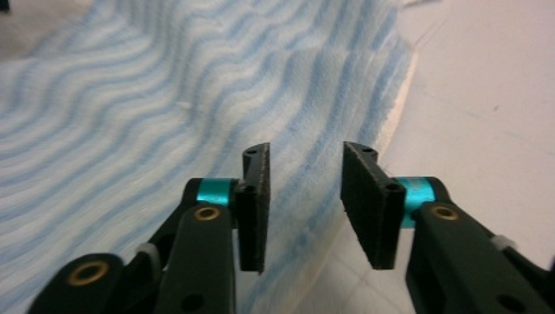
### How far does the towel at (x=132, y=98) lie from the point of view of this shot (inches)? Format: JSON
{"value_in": 7}

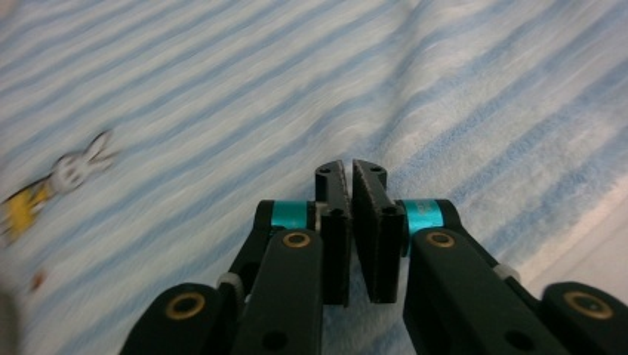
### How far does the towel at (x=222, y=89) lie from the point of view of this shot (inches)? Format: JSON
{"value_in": 6}

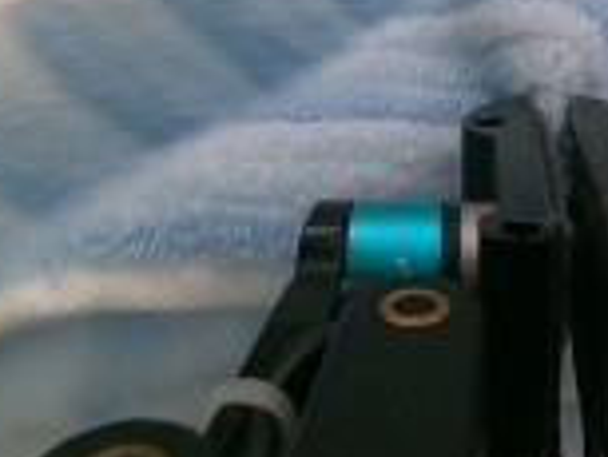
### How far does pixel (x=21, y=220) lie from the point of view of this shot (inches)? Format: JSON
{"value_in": 6}

